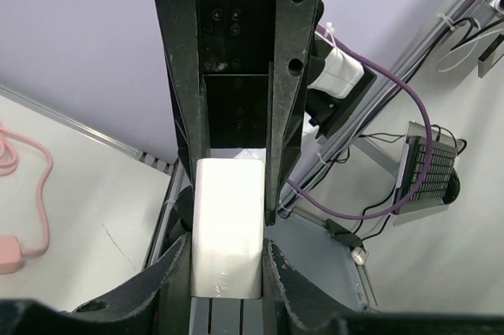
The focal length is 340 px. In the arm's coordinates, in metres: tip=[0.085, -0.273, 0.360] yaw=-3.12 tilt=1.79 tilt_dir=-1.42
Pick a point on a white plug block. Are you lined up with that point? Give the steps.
White plug block: at (228, 214)
Spot straight below the gripper: (230, 244)
Error right in the image ≈ -0.006 m
Error up in the image ≈ 0.008 m
Image right, in the arm's axes = (cos(yaw), sin(yaw)) = (cos(-3.12), sin(-3.12)) = (-1.000, -0.022)
Image up, in the arm's axes = (-sin(yaw), cos(yaw)) = (0.022, -1.000)
Move = error right × image right + error up × image up = -0.006 × (-1.000, -0.022) + 0.008 × (0.022, -1.000) = (0.006, -0.008) m
Target = tip + move = (0.085, -0.273) + (0.006, -0.008) = (0.091, -0.281) m
Distance to move = √(0.006² + (-0.008)²) = 0.010 m
Lined up (within 0.02 m)? 0.010 < 0.02, so yes
